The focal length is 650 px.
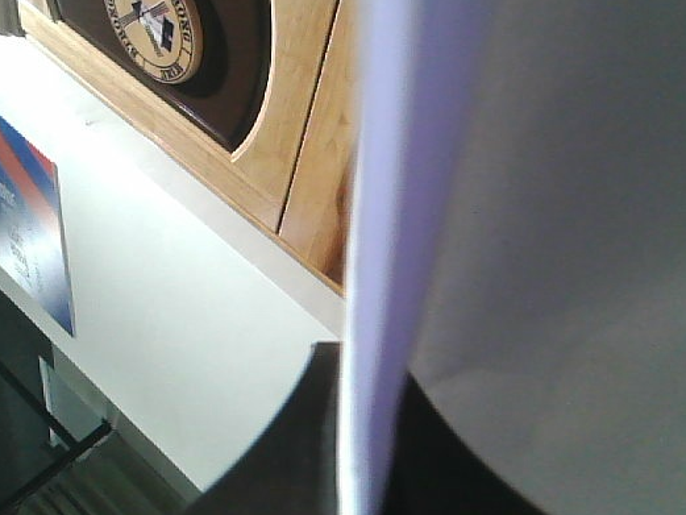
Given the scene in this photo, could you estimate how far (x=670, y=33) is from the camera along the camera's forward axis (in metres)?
0.284

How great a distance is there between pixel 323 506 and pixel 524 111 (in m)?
0.300

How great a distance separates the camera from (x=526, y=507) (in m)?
0.068

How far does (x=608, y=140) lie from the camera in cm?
31.9

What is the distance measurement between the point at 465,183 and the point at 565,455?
21.1 centimetres

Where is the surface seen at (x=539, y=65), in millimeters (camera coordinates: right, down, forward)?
(98, -96, 320)

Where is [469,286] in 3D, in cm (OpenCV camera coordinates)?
(7.9, 1.8, 41.0)

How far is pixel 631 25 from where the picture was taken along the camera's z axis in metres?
0.292

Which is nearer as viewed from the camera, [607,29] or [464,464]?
[464,464]

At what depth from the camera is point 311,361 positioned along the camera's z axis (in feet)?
0.351

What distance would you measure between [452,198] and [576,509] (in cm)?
24.2

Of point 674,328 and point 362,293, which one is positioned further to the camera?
point 674,328

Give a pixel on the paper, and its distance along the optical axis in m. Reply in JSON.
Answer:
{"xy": [590, 194], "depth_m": 0.339}

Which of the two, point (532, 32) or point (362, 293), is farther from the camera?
point (532, 32)

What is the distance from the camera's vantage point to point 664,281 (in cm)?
34.4

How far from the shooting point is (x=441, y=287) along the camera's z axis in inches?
16.43

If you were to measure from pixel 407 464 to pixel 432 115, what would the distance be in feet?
0.767

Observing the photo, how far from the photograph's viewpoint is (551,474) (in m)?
0.463
